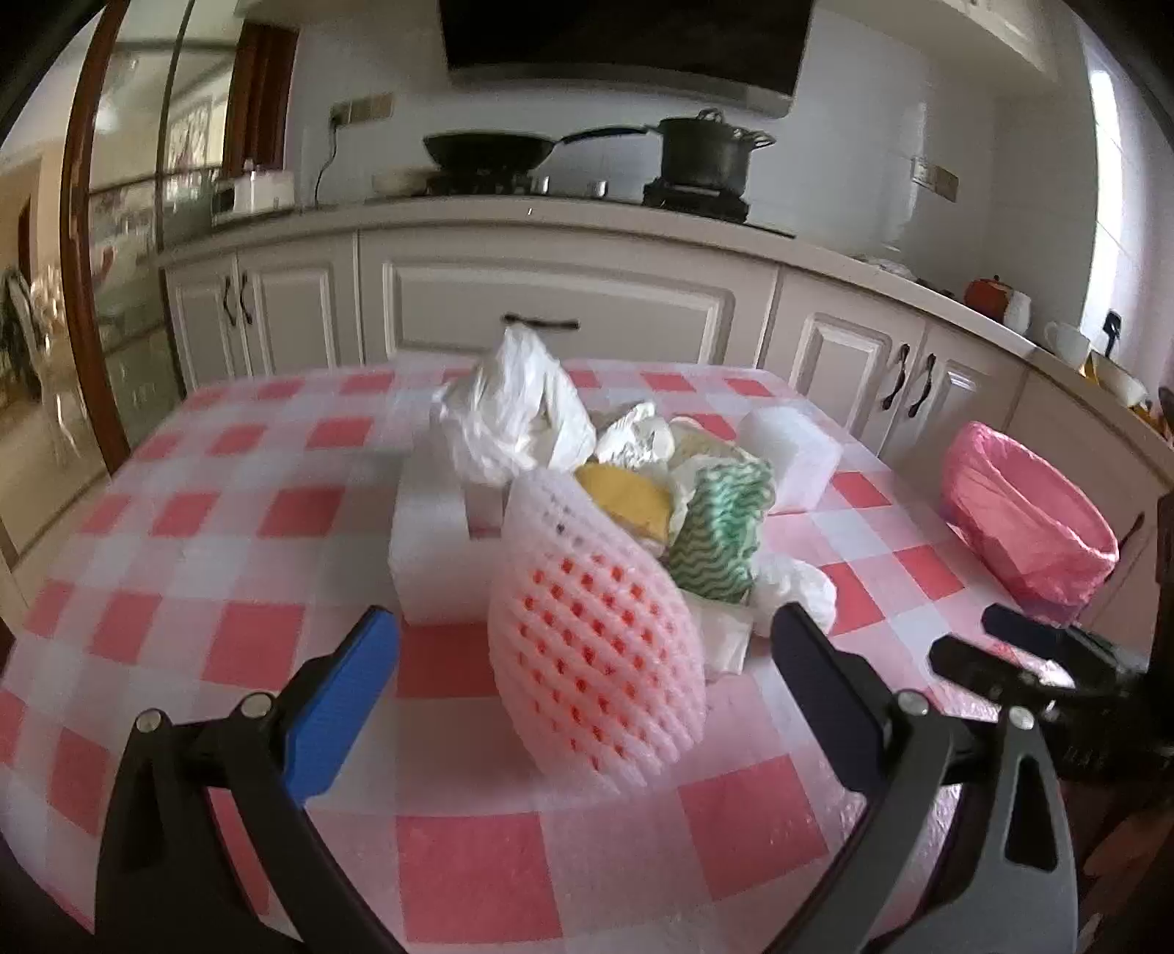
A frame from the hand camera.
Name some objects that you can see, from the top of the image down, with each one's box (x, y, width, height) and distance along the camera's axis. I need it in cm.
- black cooking pot: [424, 109, 352, 86]; 68.2 cm
- black frying pan: [423, 126, 227, 49]; 72.3 cm
- white plastic bag: [432, 325, 165, 162]; 19.6 cm
- white foam block: [738, 407, 104, 105]; 28.7 cm
- white foam block: [389, 434, 113, 191]; 18.8 cm
- white foam fruit net: [488, 470, 218, 317]; 12.7 cm
- white plastic bag: [749, 552, 87, 86]; 20.5 cm

